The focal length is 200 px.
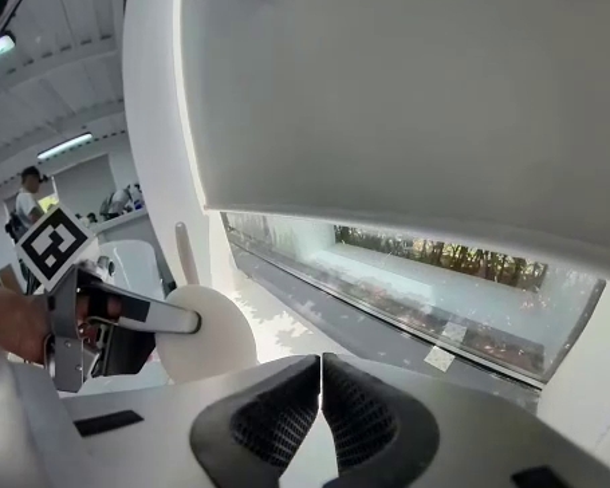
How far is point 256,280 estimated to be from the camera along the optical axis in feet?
2.42

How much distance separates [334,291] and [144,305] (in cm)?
43.6

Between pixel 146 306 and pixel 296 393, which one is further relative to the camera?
pixel 146 306

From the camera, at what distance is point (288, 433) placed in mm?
68

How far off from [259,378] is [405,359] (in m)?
0.32

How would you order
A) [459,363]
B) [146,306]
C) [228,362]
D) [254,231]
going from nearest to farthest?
1. [146,306]
2. [228,362]
3. [459,363]
4. [254,231]

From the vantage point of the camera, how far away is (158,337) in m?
0.17

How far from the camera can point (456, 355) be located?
0.870ft

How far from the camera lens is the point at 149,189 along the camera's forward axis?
0.53 meters

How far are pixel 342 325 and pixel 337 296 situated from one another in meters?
0.10

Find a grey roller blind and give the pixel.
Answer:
(452, 85)

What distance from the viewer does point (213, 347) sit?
0.629 ft

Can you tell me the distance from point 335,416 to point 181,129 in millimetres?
742

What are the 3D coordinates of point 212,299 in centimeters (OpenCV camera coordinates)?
(-10.2, 6.0, 20.9)

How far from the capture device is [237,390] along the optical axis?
0.06m

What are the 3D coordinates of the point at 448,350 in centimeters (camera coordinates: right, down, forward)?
(25.0, 18.7, 28.0)

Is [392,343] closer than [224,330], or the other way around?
[224,330]

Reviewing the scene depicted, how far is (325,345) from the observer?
1.381ft
